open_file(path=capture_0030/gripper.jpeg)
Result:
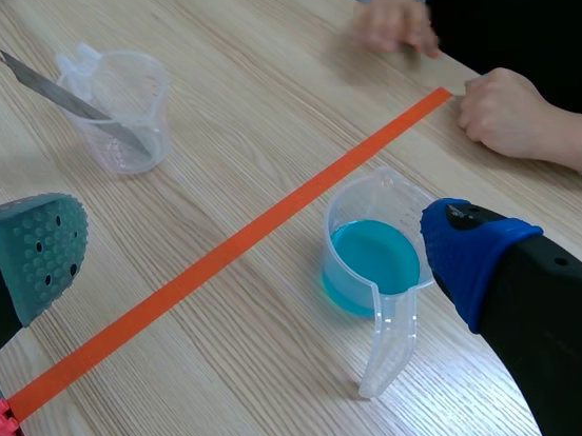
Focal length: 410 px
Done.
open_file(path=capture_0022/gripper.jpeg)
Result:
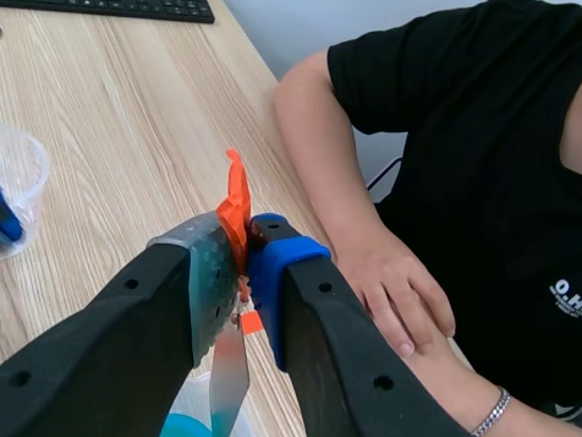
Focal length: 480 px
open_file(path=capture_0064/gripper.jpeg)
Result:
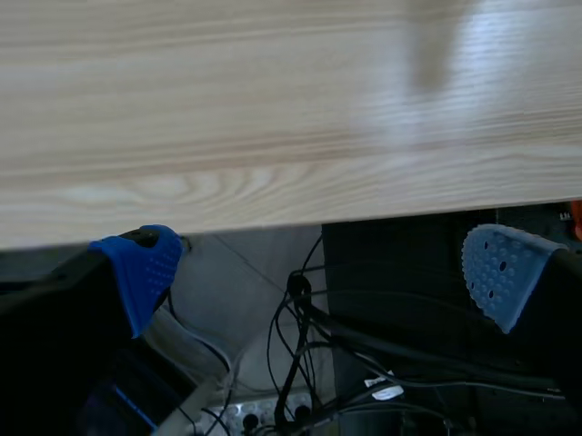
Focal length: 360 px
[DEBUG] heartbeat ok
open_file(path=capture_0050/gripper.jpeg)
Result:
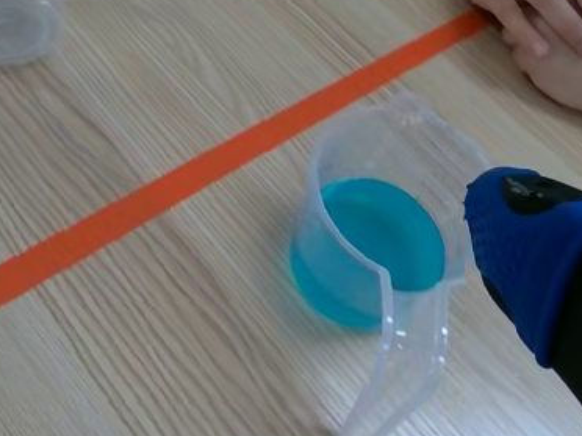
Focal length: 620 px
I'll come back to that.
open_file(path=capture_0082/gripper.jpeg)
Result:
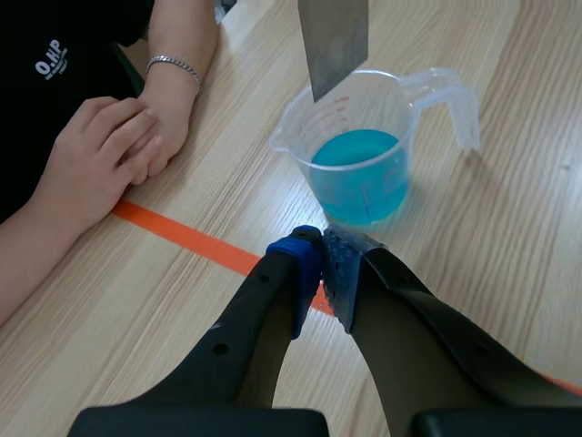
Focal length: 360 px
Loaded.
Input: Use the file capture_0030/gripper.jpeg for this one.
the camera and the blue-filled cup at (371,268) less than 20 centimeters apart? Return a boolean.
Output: False
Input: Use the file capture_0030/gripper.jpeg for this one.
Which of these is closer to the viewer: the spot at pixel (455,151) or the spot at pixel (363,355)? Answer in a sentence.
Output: Of the spot at pixel (455,151) and the spot at pixel (363,355), the camera is closer to the spot at pixel (363,355).
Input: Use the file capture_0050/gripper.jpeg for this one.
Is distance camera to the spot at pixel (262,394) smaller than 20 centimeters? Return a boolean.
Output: False
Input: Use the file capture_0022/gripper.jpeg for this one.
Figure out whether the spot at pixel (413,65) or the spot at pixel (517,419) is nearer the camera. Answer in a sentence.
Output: In the comparison between the spot at pixel (517,419) and the spot at pixel (413,65), the closer to the camera is the spot at pixel (517,419).
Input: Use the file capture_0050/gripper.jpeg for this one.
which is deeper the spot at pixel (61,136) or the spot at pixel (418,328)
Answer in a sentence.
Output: Between the spot at pixel (61,136) and the spot at pixel (418,328), the object deeper in the scene is the spot at pixel (61,136).
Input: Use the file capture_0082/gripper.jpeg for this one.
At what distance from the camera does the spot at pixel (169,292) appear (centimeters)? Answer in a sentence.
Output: In camera coordinates, the spot at pixel (169,292) has a depth of 31.0 centimeters.
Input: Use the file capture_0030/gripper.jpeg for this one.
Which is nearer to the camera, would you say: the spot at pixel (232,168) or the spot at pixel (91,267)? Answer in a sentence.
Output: Between the spot at pixel (232,168) and the spot at pixel (91,267), the one closer to the camera is the spot at pixel (91,267).
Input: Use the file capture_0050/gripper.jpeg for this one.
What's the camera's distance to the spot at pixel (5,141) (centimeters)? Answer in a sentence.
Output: The spot at pixel (5,141) lies at roughly 33.3 centimeters from the camera.
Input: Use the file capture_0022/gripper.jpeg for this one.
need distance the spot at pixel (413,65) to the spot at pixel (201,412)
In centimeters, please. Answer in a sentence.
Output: The real-world distance between the spot at pixel (413,65) and the spot at pixel (201,412) is approximately 43.3 centimeters.
